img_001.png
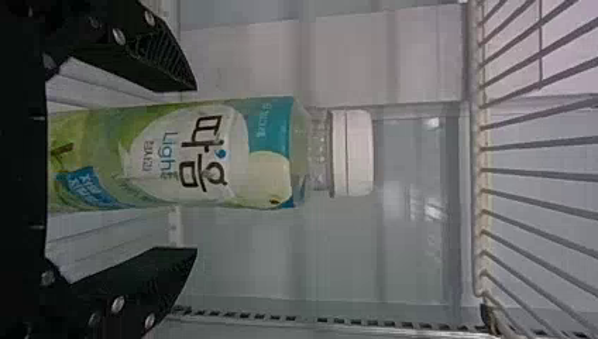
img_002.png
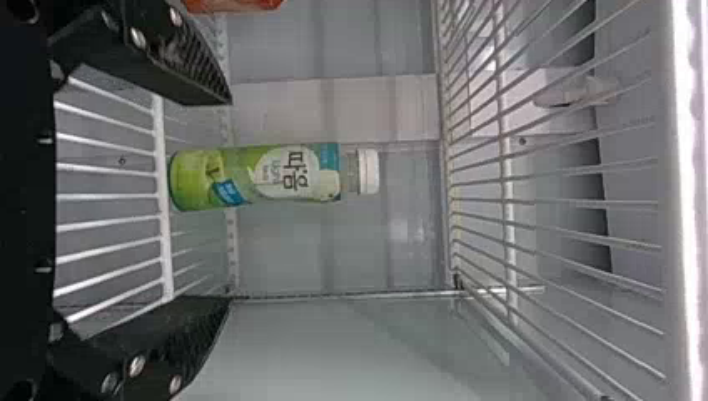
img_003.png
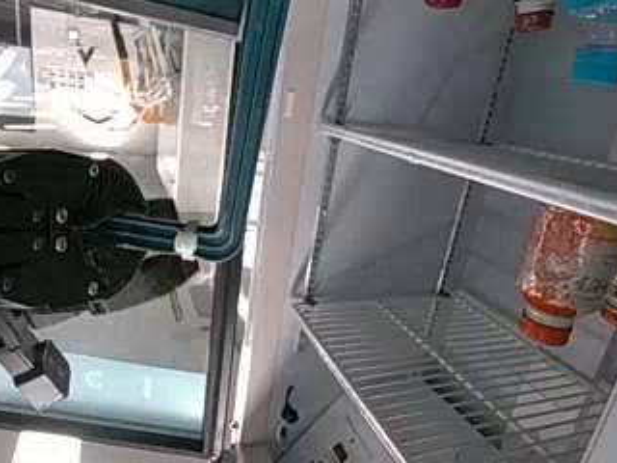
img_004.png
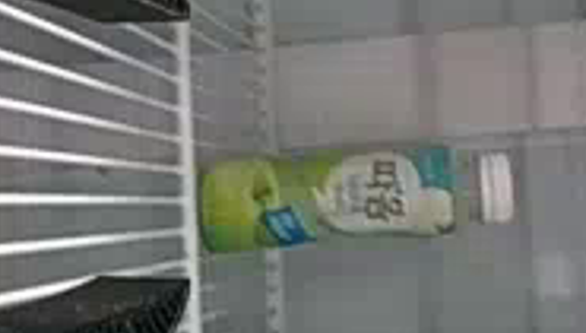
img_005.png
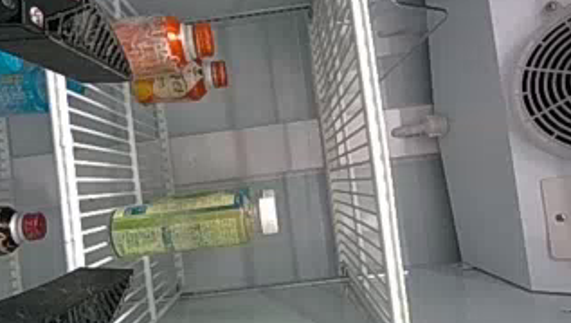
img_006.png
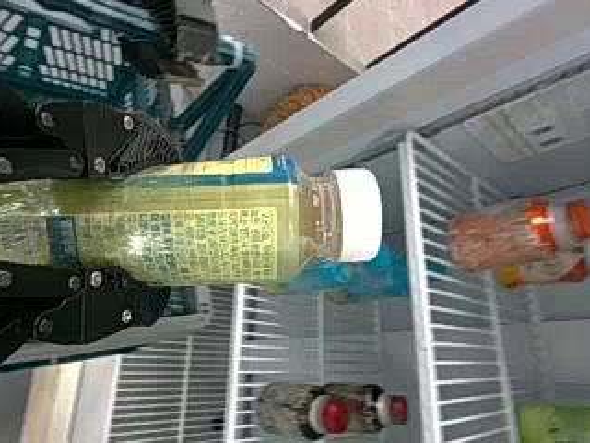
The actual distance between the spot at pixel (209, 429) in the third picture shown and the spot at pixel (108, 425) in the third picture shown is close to 223 millimeters.
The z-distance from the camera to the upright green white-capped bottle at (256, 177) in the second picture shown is 299 millimeters.
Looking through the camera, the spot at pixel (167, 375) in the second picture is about 117 millimeters away.
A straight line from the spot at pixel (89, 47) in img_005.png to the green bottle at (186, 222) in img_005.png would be 284 millimeters long.
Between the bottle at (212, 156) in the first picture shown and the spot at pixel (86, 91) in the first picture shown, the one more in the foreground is the bottle at (212, 156) in the first picture shown.
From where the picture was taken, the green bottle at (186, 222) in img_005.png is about 403 millimeters away.
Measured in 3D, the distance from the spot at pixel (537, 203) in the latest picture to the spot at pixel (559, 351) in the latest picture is 301 millimeters.
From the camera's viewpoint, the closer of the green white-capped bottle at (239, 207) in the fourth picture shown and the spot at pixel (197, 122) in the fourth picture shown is the green white-capped bottle at (239, 207) in the fourth picture shown.
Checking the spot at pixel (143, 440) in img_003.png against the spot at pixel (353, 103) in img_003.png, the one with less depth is the spot at pixel (353, 103) in img_003.png.
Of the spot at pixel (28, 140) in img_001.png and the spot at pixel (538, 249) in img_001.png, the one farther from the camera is the spot at pixel (538, 249) in img_001.png.
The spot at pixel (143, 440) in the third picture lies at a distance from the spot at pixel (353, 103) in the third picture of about 748 millimeters.
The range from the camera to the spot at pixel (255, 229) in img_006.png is 150 millimeters.
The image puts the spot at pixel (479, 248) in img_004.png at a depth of 535 millimeters.
